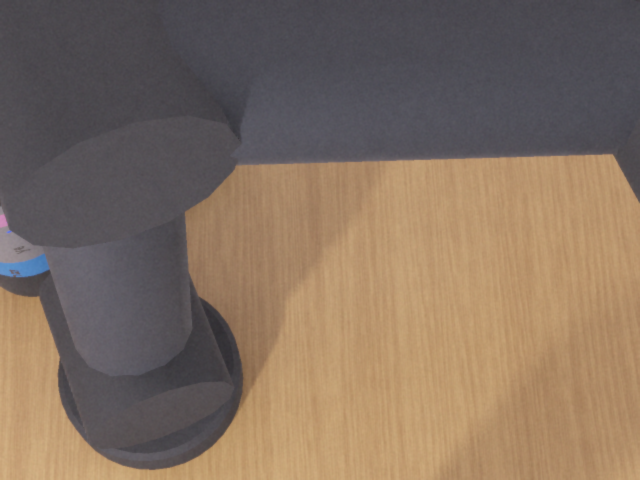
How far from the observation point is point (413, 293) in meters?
0.87

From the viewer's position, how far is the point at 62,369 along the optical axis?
81.8 cm

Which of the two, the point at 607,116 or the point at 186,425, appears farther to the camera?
the point at 186,425

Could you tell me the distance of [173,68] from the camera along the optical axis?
448 millimetres

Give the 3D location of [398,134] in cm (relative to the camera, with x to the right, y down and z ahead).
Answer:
(2.9, -4.0, 47.9)

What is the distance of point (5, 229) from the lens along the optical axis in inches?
30.05

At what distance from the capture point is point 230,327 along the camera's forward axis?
2.834 feet

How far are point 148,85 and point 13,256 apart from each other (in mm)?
394

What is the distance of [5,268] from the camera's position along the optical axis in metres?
0.82

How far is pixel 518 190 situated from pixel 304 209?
151 mm

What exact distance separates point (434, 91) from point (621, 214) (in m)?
0.46

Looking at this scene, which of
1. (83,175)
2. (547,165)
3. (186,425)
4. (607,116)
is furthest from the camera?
(547,165)

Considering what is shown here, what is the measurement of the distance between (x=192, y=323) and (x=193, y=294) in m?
0.03

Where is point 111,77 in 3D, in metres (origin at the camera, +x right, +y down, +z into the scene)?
(-0.071, -0.055, 0.434)

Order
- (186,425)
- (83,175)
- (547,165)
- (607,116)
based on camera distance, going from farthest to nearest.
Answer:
1. (547,165)
2. (186,425)
3. (607,116)
4. (83,175)

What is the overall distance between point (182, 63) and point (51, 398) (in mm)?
446

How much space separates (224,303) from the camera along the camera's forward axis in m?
0.87

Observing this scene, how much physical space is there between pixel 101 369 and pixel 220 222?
204mm

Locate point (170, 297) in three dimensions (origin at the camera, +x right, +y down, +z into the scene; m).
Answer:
(-0.075, 0.029, 0.638)

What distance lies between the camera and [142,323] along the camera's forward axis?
25.29 inches

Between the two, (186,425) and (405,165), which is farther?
(405,165)

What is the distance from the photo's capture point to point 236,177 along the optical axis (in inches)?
35.64

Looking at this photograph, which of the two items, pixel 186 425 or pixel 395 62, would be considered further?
pixel 186 425
